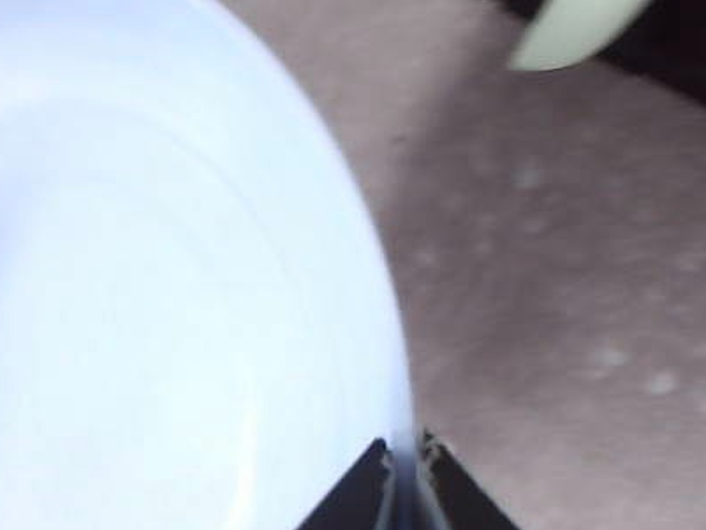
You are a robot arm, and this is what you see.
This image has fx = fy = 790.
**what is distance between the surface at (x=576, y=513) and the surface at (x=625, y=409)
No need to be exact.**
54 millimeters

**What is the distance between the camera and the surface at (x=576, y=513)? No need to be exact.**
359 millimeters

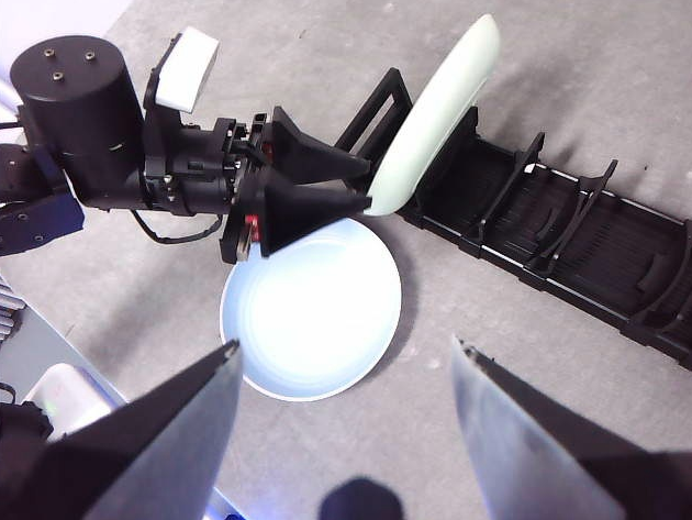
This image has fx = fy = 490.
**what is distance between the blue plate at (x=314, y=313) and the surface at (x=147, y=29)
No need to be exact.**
566 millimeters

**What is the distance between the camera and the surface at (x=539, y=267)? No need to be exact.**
454 millimeters

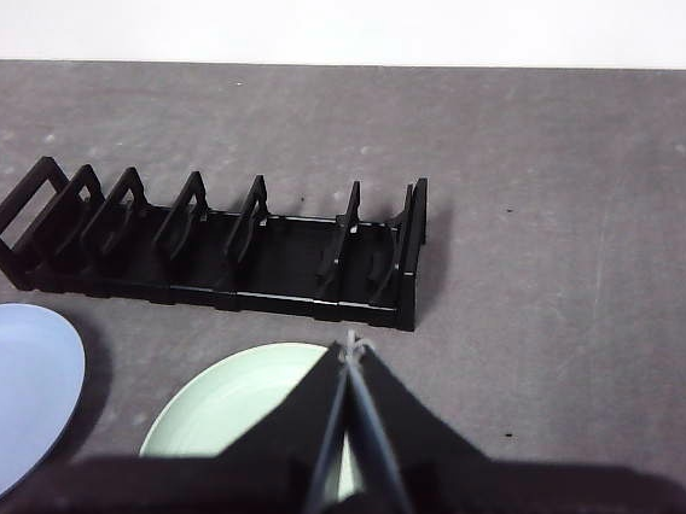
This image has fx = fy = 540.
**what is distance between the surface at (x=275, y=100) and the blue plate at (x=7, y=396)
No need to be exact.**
475 millimeters

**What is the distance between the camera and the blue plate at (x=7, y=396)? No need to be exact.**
471 millimeters

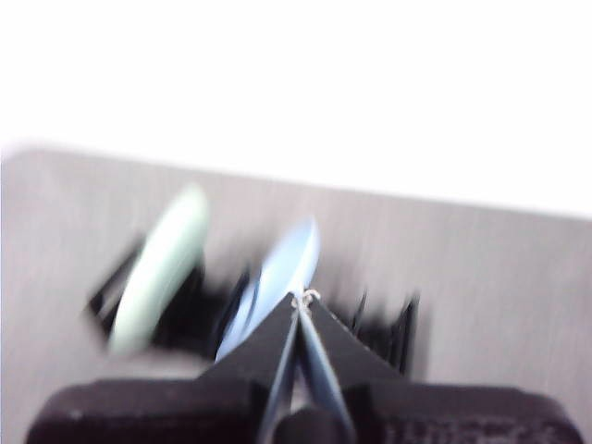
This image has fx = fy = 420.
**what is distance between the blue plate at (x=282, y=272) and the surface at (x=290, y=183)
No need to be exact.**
346 millimeters

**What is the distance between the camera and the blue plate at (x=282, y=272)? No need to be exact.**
495 millimeters

